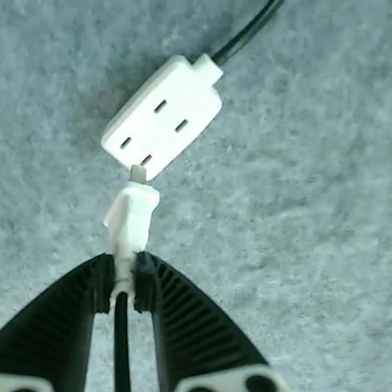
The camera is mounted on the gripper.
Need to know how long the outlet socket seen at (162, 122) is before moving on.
2 inches
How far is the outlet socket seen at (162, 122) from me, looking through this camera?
6 inches
